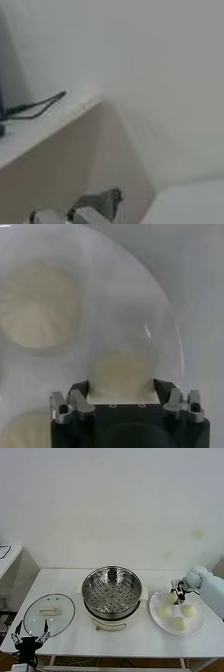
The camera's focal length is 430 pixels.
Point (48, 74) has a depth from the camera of 34.4 in.
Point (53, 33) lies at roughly 33.5 in from the camera.
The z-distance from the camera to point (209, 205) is 26.7 in.
